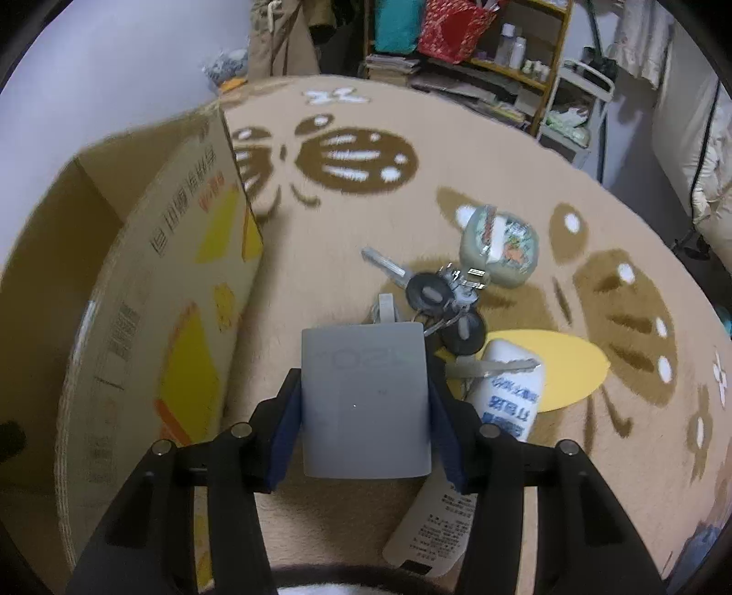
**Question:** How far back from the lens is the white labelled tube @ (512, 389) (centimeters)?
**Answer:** 12.8 cm.

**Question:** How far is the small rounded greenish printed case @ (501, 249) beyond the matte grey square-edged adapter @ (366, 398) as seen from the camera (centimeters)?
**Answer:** 7.1 cm.

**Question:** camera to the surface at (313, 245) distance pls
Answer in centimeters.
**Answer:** 19.2 cm.

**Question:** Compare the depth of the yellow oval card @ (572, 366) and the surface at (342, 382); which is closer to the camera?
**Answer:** The surface at (342, 382).

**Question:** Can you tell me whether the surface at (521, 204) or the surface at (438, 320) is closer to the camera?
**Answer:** The surface at (438, 320).

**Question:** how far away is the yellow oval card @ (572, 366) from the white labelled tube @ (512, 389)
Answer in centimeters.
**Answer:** 6.9 cm.

